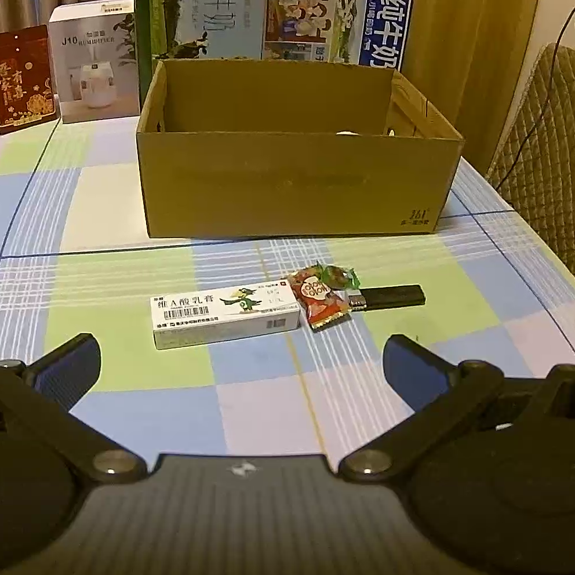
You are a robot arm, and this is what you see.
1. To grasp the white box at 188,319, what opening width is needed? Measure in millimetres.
Roughly 45 mm.
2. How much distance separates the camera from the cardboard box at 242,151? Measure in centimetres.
Its depth is about 39.9 cm.
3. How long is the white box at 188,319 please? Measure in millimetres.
It comes to about 126 mm.
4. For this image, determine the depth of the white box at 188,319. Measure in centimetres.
Around 35.2 cm.
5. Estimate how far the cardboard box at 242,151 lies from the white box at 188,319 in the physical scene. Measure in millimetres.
About 161 mm, straight-line.
